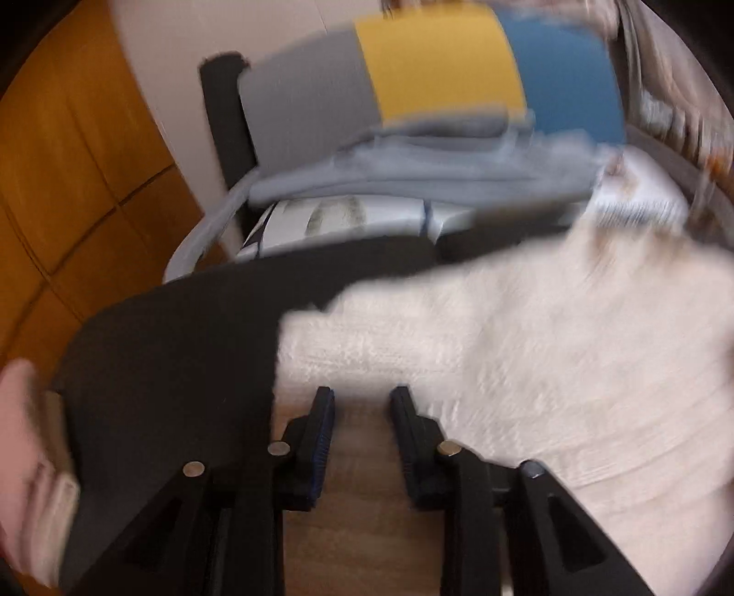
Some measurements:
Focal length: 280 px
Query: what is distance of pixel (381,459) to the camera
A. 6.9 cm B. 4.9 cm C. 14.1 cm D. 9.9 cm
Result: D
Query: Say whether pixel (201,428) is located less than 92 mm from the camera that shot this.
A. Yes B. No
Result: B
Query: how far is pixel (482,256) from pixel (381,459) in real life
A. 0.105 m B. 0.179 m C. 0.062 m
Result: B
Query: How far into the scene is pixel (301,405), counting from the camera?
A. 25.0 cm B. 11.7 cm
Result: B
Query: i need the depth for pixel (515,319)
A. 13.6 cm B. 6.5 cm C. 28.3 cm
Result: A
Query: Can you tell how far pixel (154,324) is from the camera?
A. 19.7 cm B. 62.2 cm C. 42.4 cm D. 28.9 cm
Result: D
